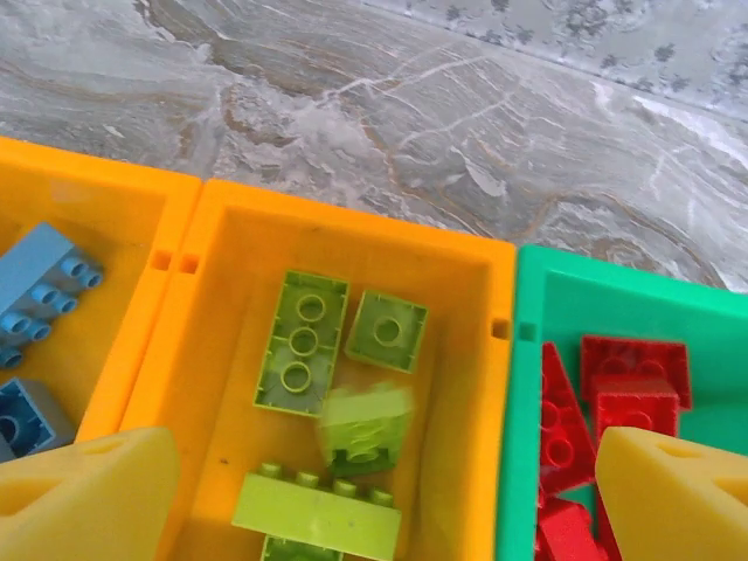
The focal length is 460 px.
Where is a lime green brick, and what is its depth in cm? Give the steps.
Pixel: (386, 336)
Edge pixels: (354, 322), (421, 340)
Apparent size = √((421 − 354)² + (340 − 322)²) = 69 px
Actual size ≈ 3.2 cm
Depth = focal length × actual size ÷ apparent size = 460 × 3.2 ÷ 69 = 21.3 cm
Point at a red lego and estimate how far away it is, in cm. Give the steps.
Pixel: (605, 355)
Edge pixels: (581, 368), (689, 376)
Apparent size = √((689 − 581)² + (376 − 368)²) = 108 px
Actual size ≈ 4.8 cm
Depth = focal length × actual size ÷ apparent size = 460 × 4.8 ÷ 108 = 20.4 cm
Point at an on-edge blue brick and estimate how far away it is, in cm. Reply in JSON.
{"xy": [44, 271], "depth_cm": 19.4}
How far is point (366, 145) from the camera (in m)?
0.273
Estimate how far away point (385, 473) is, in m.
0.211
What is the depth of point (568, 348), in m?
0.231
